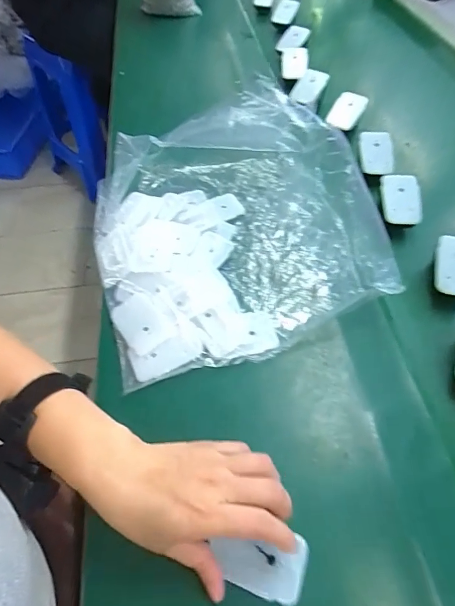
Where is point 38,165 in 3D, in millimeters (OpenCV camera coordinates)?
(-758, -551, 1562)

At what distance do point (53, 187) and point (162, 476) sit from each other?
60.73 inches

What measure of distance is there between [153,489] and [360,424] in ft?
0.610

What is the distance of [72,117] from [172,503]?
1483 mm

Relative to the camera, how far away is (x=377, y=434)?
33.9cm

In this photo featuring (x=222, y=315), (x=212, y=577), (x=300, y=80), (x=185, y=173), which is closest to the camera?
(x=212, y=577)

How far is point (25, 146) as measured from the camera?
154.2 cm

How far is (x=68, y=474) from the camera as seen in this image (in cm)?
27.4

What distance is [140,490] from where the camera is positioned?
26.0cm

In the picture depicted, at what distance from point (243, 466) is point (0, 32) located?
195.5 centimetres

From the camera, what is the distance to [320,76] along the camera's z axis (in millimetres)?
604

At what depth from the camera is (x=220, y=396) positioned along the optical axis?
0.364m

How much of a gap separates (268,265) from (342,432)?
198mm

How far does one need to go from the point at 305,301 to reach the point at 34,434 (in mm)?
279

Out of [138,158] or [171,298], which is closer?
[171,298]

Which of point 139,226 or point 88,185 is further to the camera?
point 88,185

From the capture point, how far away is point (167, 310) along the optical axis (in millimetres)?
400

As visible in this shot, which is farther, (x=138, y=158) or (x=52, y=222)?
(x=52, y=222)

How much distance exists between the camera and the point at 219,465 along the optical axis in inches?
10.95

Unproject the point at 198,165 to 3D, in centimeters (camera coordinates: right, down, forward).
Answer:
(-4.1, -19.2, 54.6)

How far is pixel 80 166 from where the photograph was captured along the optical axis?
4.832ft

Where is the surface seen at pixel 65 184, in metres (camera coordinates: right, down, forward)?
(-0.634, -0.464, 1.532)

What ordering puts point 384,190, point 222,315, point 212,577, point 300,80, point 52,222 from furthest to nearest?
point 52,222, point 300,80, point 384,190, point 222,315, point 212,577
